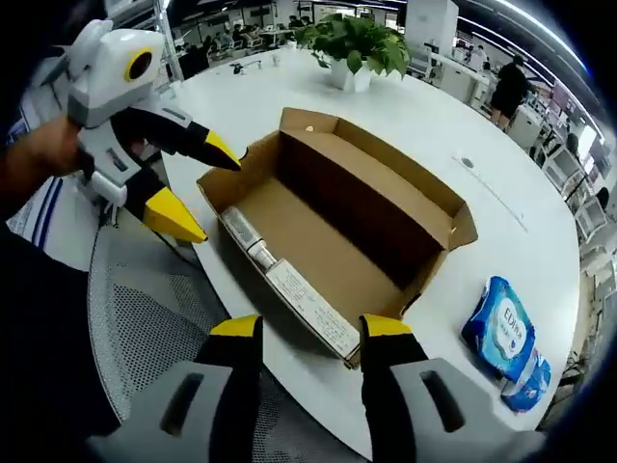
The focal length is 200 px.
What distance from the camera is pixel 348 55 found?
397 mm

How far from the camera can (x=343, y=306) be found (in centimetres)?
24.0

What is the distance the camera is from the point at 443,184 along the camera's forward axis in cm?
28.6

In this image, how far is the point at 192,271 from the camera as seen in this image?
274 millimetres

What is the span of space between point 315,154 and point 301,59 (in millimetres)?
1091

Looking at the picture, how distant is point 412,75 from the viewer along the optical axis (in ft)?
7.271

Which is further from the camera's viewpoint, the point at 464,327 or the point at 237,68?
the point at 237,68

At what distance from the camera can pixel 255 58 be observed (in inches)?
40.38

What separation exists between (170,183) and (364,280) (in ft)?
1.450

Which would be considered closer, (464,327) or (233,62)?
(464,327)

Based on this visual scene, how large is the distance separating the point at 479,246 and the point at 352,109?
47.5 cm

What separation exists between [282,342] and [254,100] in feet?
2.227

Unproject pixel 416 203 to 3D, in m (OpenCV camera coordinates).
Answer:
(0.152, -0.035, 0.258)

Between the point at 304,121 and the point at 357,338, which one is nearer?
the point at 357,338

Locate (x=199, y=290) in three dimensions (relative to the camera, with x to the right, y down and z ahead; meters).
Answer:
(-0.164, 0.094, 0.260)

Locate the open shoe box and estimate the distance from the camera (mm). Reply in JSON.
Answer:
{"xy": [337, 227], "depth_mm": 299}

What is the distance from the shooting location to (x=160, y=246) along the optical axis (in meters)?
0.241

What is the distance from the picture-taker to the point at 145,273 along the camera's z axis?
19.1 cm
